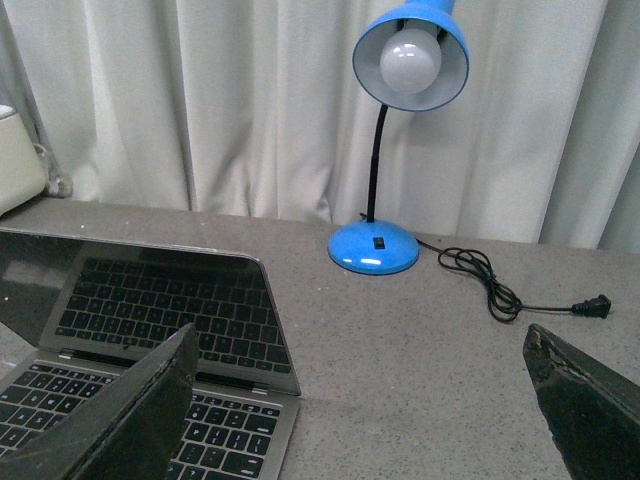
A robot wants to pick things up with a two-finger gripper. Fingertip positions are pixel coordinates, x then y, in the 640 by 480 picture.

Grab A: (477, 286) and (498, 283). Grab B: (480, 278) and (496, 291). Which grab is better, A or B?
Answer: A

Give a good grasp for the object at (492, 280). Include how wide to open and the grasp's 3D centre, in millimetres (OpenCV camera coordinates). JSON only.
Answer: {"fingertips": [[477, 290], [503, 286]], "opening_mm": 40, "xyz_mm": [230, 58, 536]}

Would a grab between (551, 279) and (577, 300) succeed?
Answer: No

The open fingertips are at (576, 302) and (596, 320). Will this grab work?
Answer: Yes

